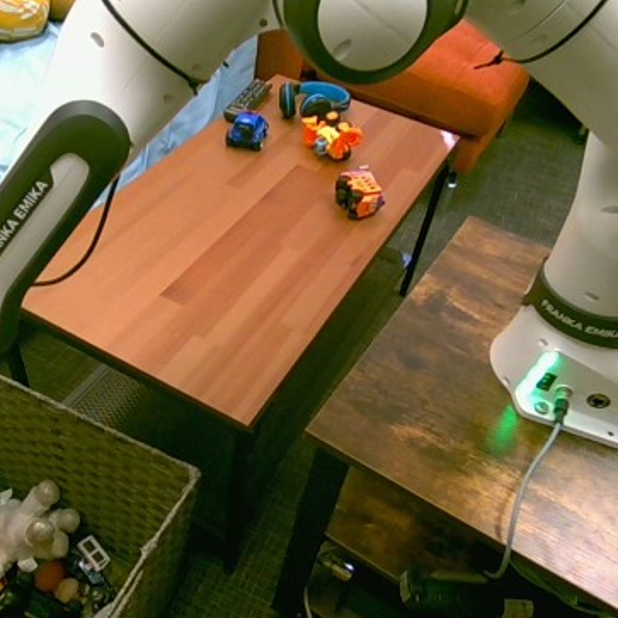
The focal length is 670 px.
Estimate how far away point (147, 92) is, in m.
0.49
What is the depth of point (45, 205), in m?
0.49
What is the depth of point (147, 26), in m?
0.46
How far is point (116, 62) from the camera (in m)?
0.47
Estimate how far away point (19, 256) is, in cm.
51.0
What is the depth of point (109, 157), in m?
0.49
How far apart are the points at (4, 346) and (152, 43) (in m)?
0.27
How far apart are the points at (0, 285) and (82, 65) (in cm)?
17.5
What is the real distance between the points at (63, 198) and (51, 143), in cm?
4.0
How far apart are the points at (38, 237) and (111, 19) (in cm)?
16.4
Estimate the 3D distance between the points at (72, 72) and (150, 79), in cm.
5.5
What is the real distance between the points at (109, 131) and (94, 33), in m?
0.07
